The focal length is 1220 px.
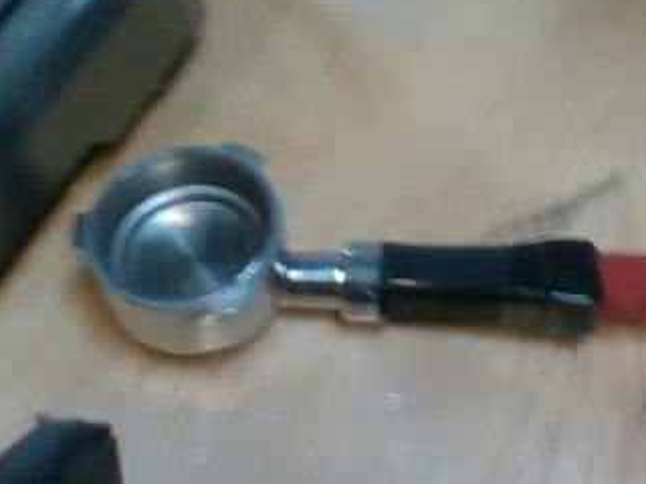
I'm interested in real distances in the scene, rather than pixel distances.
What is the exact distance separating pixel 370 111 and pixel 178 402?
13.8cm

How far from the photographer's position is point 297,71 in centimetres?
46.9

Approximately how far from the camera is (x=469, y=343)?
401mm

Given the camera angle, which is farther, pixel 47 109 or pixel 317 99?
pixel 317 99

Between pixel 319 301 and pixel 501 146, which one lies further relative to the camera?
pixel 501 146

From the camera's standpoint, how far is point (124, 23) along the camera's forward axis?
1.358ft

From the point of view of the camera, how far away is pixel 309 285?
1.294 ft

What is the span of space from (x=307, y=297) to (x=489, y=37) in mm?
150

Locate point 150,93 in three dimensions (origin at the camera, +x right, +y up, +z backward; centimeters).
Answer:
(-6.2, 5.3, -44.7)

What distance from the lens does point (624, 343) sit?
1.320 ft

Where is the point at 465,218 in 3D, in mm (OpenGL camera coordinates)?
(50, 8, -431)

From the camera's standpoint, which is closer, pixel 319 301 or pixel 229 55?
pixel 319 301

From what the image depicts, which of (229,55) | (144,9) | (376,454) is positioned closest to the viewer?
(376,454)

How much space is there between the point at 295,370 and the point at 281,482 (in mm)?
39

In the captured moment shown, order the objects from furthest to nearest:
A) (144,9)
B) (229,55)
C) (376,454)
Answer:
1. (229,55)
2. (144,9)
3. (376,454)

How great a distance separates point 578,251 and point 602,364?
39 mm

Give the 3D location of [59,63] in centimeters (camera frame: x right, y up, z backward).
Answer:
(-8.2, 5.6, -39.3)

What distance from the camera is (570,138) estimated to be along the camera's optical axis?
454mm

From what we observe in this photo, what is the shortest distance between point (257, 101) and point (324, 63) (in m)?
0.032

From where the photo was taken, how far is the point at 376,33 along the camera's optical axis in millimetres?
482

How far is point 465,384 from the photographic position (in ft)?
1.287

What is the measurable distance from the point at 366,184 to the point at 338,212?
0.016 m

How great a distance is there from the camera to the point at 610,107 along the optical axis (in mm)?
464
